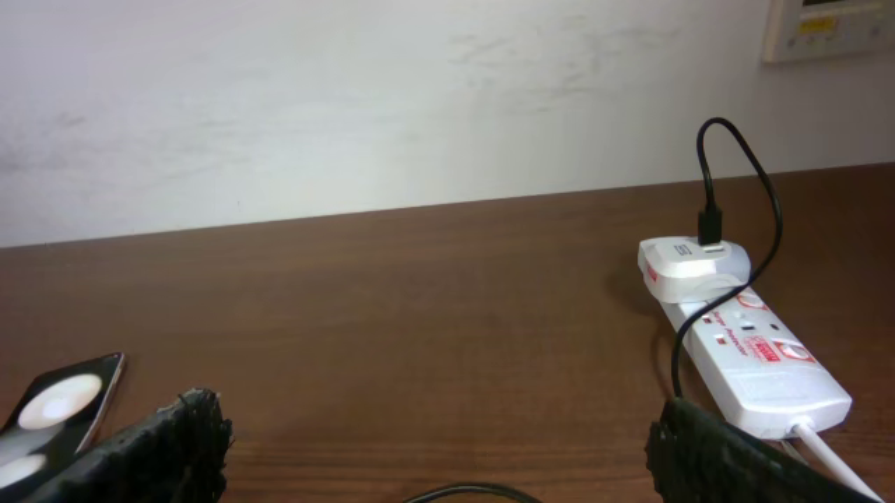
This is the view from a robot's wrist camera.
grip width for the white adapter near (x=691, y=271) ... 5.0 cm
the phone near (x=51, y=428) camera range ... 33.7 cm
